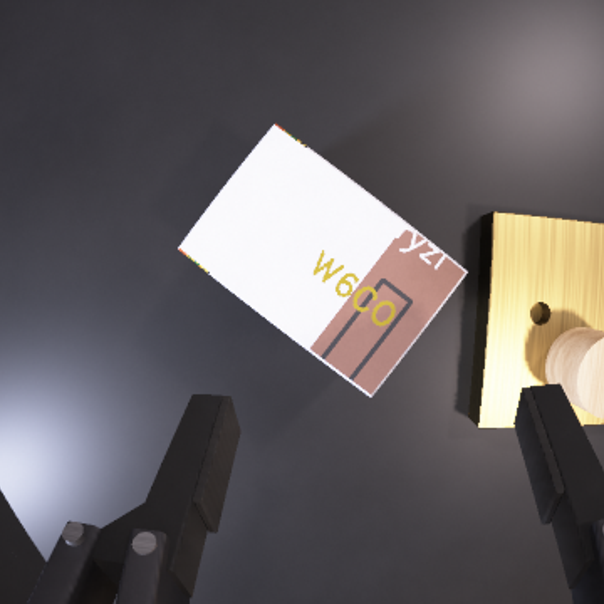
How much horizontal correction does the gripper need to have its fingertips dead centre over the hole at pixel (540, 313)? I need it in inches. 3.4 in.
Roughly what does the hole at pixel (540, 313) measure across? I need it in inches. 0.4 in.
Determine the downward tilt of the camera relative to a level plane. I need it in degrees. 86 deg.
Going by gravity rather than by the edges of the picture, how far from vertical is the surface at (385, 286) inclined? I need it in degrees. 90 deg.
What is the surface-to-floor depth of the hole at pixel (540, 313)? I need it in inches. 0.4 in.
